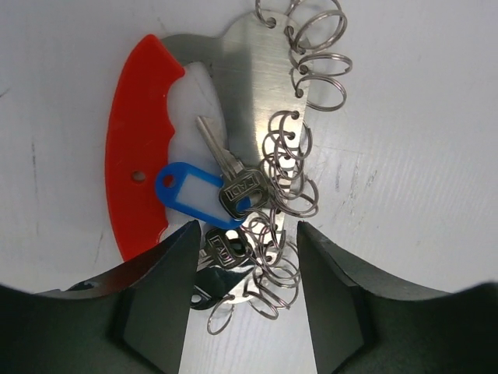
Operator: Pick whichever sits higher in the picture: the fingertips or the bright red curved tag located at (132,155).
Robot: The bright red curved tag located at (132,155).
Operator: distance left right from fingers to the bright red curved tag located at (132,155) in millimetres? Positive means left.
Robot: 50
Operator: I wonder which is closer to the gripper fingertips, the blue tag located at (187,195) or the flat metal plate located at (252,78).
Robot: blue tag
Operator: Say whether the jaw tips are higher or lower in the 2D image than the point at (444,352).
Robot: Higher.
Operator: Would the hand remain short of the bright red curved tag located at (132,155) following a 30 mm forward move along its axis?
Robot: No.
